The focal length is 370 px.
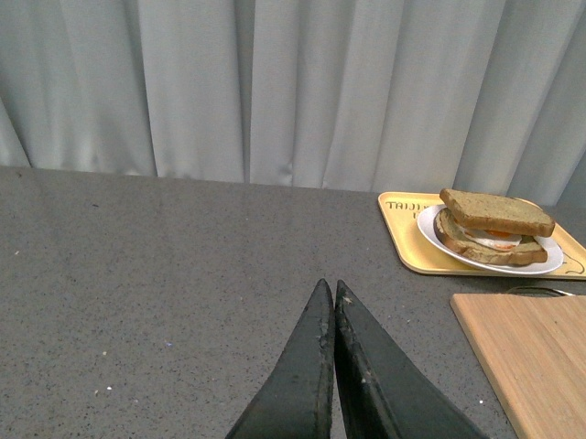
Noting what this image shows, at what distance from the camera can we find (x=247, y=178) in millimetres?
732

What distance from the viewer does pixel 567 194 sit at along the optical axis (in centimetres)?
73.6

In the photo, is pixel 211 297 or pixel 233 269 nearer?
pixel 211 297

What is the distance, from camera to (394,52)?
57.7cm

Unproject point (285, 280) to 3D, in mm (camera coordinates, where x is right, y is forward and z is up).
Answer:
(-10, 492, -74)

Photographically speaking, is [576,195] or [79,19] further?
[576,195]

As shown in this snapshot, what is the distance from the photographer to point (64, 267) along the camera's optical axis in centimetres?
48.7

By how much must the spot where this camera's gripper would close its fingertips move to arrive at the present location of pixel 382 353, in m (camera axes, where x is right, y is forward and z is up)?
(0.007, -0.032, -0.006)

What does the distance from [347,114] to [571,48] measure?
1.234 ft

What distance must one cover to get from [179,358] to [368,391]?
1.167 feet

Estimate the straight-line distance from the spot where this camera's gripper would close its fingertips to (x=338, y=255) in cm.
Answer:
45.0

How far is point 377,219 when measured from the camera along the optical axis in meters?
0.645

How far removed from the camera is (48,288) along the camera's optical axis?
45.2cm

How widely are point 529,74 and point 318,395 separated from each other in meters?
0.715

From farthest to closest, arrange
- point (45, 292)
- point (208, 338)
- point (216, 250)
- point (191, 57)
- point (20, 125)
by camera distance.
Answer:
point (20, 125) > point (191, 57) > point (216, 250) > point (45, 292) > point (208, 338)

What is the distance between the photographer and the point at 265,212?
0.641 m

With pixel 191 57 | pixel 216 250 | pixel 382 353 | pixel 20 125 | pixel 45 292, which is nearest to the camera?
pixel 382 353

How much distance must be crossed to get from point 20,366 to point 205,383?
0.605 feet

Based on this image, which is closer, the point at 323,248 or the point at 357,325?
the point at 357,325

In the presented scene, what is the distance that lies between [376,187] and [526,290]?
12.46 inches

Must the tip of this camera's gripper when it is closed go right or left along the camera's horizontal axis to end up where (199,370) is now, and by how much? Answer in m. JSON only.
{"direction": "left", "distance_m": 0.104}

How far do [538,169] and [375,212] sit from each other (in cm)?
34.7

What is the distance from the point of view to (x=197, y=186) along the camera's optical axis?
71.1 centimetres

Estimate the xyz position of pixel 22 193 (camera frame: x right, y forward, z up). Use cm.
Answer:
(-48.4, 64.9, 5.7)

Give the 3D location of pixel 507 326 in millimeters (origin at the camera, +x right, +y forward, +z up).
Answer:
(254, 427, -119)

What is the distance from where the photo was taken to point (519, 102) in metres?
0.621

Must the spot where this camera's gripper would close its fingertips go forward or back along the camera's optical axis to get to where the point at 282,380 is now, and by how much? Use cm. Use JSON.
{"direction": "back", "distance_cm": 3.9}
